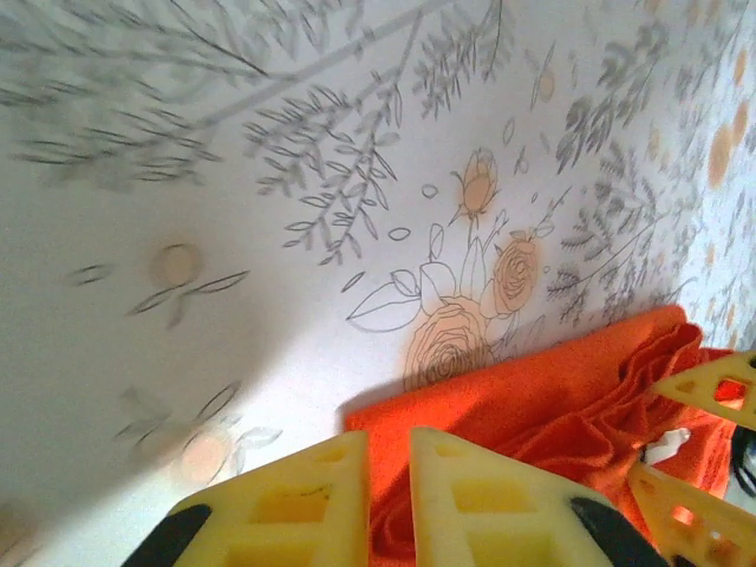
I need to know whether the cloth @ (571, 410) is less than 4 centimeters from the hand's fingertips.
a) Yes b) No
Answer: b
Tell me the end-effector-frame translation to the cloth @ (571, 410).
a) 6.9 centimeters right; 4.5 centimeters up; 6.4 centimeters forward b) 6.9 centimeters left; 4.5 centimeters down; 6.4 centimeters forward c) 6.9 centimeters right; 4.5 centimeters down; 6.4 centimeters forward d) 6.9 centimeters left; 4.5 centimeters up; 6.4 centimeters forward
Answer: c
